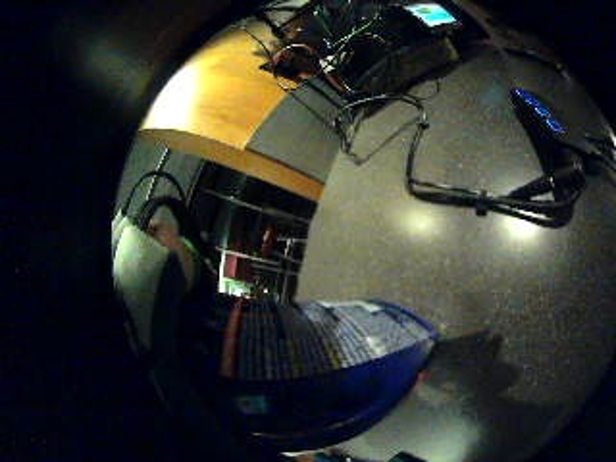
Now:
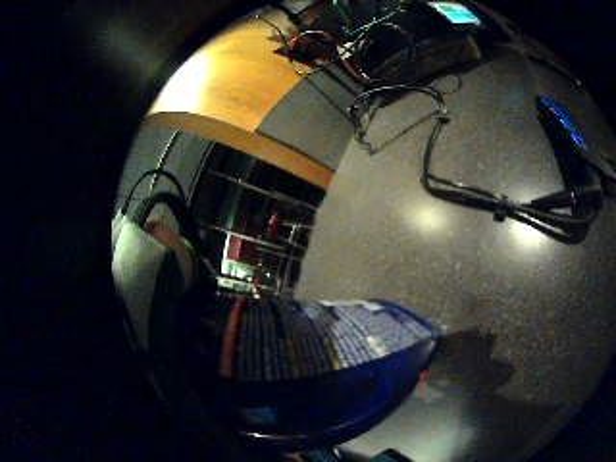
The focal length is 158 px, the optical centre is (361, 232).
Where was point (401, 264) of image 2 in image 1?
[393, 267]
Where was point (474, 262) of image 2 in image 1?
[462, 258]
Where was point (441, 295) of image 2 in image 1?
[434, 294]
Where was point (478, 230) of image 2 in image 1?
[462, 226]
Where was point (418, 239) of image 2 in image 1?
[407, 241]
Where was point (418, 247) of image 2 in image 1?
[408, 249]
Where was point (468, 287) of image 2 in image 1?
[459, 283]
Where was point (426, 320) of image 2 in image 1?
[423, 319]
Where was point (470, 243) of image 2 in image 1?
[456, 240]
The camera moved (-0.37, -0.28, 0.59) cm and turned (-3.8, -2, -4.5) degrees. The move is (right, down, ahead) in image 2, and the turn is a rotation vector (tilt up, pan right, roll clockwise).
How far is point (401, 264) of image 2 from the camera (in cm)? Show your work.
Match in image 1: (393, 267)
Lens distortion: small
Corrected for the turn = (393, 267) rotated by (3.8, 2, 4.5) degrees = (396, 259)
Shift in x = 396 − 401 = -5 px, too small to triangulate
Depth by eye ≈ 13.2 cm
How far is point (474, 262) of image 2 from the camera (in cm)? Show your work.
Match in image 1: (462, 258)
Lens distortion: too large to triangulate
Depth by eye ≈ 8.5 cm
